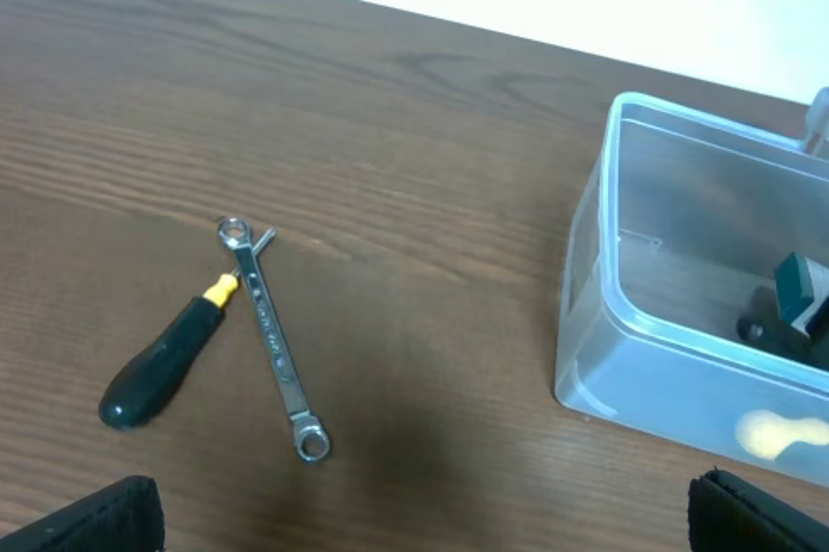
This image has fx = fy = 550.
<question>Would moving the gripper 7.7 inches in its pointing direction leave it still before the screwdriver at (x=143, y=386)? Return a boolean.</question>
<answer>false</answer>
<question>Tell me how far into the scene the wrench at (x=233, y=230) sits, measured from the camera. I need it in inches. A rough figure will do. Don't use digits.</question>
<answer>fourteen inches</answer>
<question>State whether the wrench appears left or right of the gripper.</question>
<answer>left</answer>
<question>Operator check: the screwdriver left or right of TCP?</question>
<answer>left</answer>
